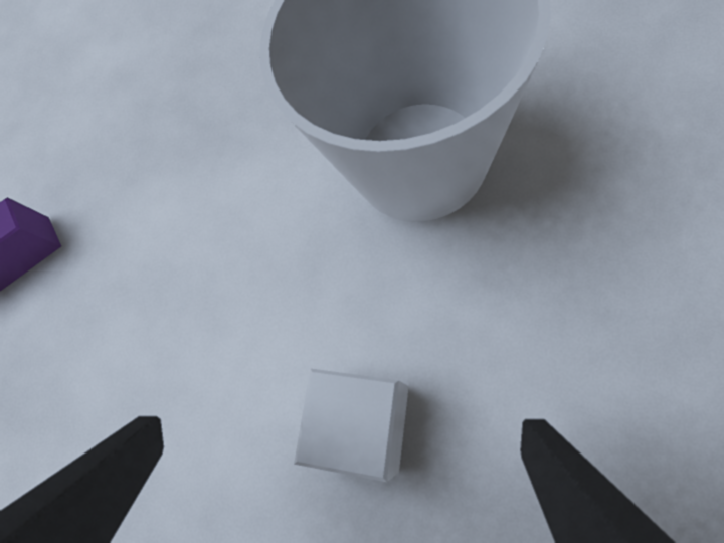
Which is at a greater distance from the camera, the cup @ (404,89) or the cube @ (352,424)?
A) the cube B) the cup

B)

Which is nearer in depth, the spot at pixel (134,301) or the spot at pixel (536,302)?
A) the spot at pixel (536,302) B) the spot at pixel (134,301)

A)

Find the depth of the spot at pixel (162,214).
A) 8.7 inches B) 0.9 inches C) 4.1 inches D) 2.0 inches

A)

